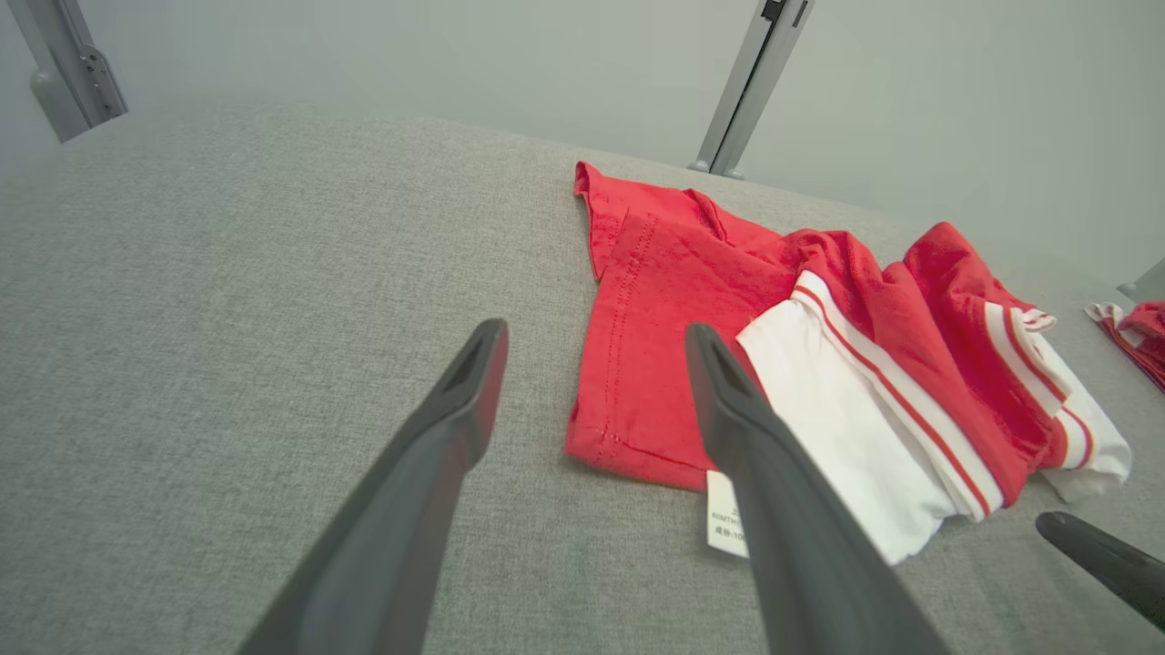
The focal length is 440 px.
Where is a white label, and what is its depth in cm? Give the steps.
Position in the image: (725, 533)
Endpoints: (710, 471), (729, 552)
Apparent span = √((729 − 710)² + (552 − 471)²) = 83 px
Real span ≈ 3.0 cm
Distance = focal length × real span ÷ apparent span = 440 × 3.0 ÷ 83 = 15.9 cm
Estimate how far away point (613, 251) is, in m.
0.249
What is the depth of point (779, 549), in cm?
6.2
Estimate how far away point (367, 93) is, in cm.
68.7
